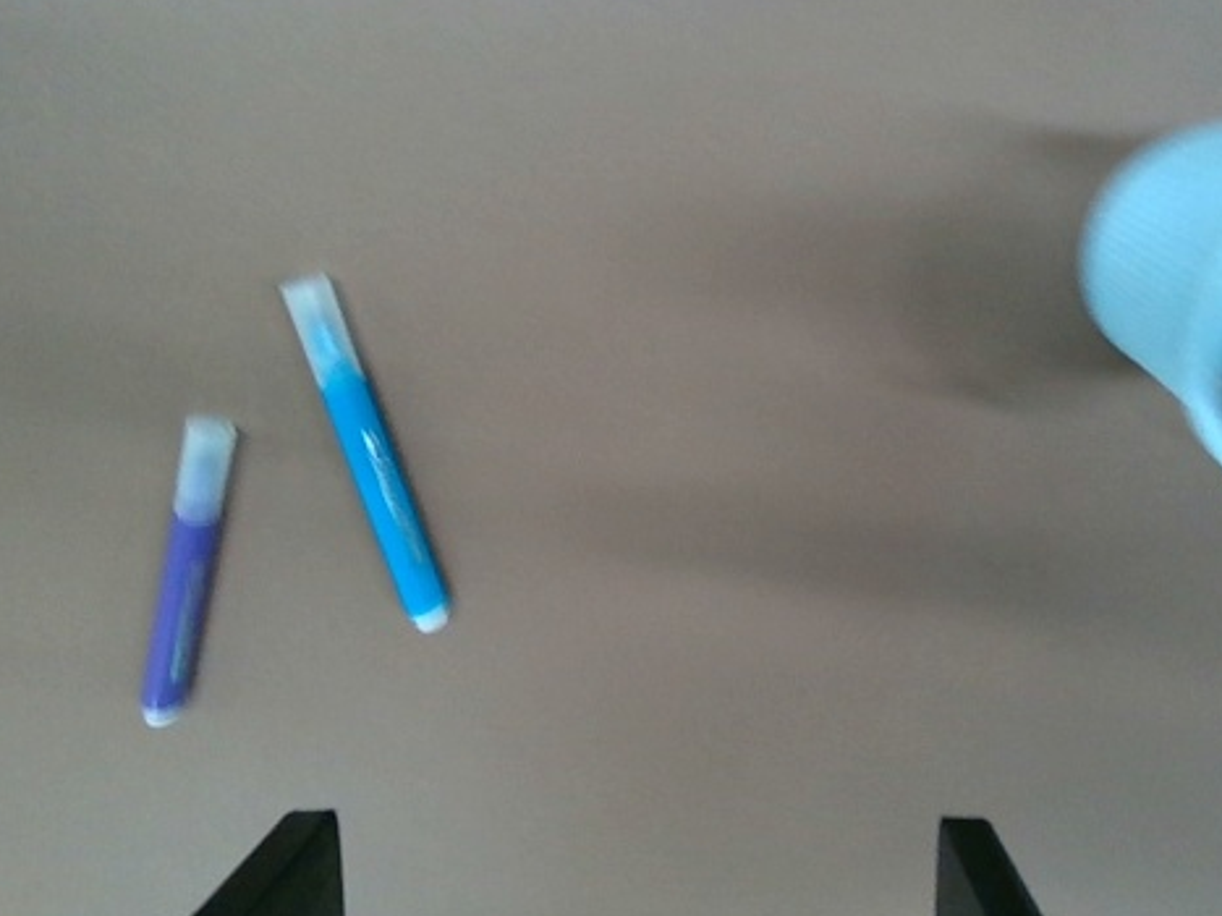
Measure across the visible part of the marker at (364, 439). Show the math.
Actual span ≈ 13.5 cm
Edge pixels: (303, 279), (436, 628)
Span in the image = √((436 - 303)² + (628 - 279)²) = 373 px
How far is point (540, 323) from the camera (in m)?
0.340
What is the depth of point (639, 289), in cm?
33.5
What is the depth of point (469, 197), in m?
0.323
